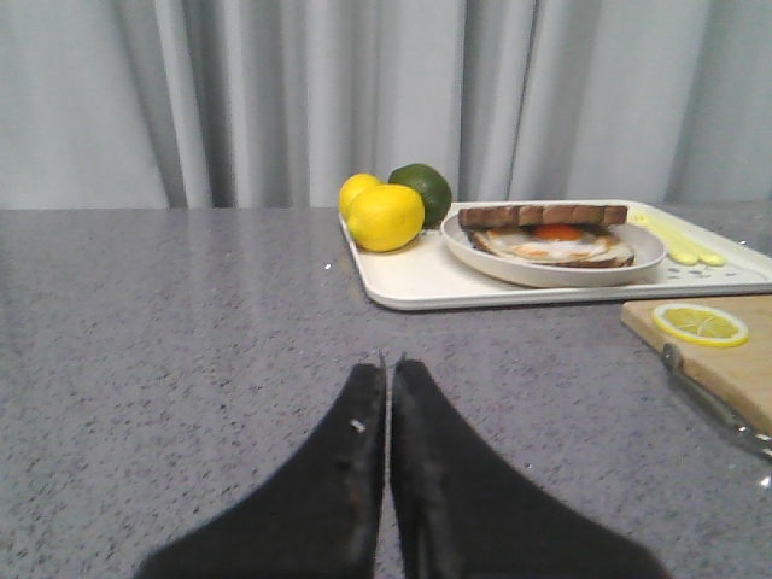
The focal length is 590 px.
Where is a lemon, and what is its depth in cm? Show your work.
Pixel: (384, 220)
Opposite edges: (348, 218), (423, 218)
Size in the image = 423 - 348 = 75 px
Actual size: about 7.4 cm
Distance from the camera = focal length * actual size / size in the image = 590 * 7.4 / 75 = 58.2 cm
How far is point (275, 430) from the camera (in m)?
0.31
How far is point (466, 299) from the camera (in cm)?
45.0
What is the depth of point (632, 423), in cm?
32.2
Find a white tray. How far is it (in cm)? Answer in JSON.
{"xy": [419, 276], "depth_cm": 51.3}
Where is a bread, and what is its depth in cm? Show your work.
Pixel: (499, 216)
Opposite edges: (458, 217), (626, 212)
Size in the image = sqrt((626 - 458)^2 + (217 - 212)^2) = 168 px
Actual size: about 15.1 cm
Distance from the camera = focal length * actual size / size in the image = 590 * 15.1 / 168 = 53.0 cm
